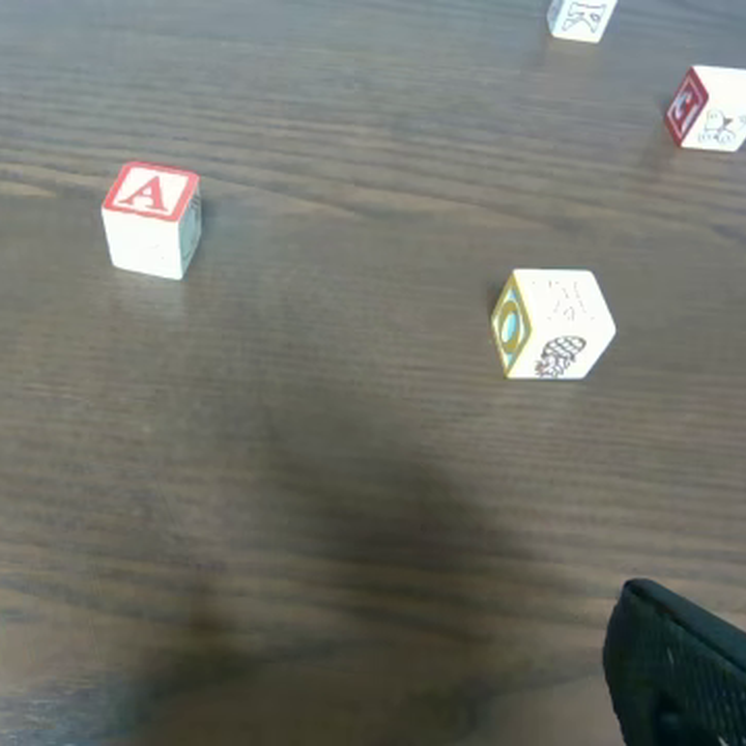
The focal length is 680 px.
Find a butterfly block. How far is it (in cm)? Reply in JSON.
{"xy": [718, 106], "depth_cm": 32.7}
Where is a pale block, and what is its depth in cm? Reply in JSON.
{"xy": [552, 324], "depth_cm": 23.0}
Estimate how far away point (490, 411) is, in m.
0.244
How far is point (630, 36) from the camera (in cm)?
41.6
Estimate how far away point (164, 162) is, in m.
0.314
